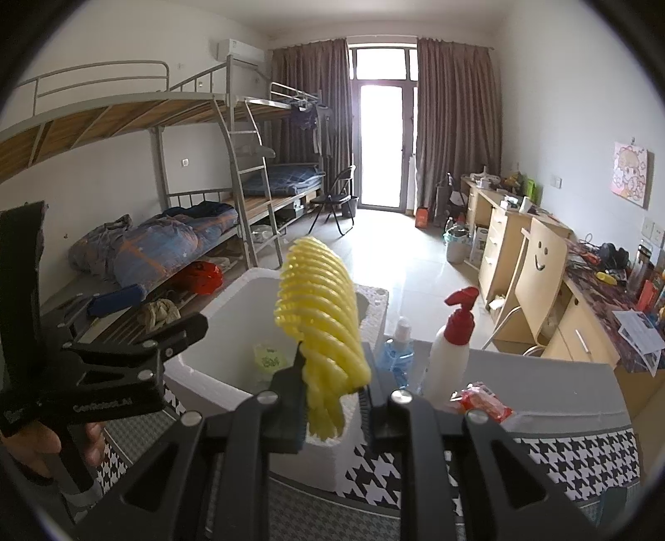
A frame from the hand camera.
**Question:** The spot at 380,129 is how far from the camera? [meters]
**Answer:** Approx. 3.124 m

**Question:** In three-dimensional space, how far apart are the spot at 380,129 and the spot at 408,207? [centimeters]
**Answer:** Approx. 123.4 cm

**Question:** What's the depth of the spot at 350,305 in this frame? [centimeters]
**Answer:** Approx. 11.8 cm

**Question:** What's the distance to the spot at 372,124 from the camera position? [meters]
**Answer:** Approx. 3.121 m

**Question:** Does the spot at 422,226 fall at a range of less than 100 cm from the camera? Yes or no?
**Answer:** No

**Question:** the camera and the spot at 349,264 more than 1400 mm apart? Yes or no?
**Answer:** Yes

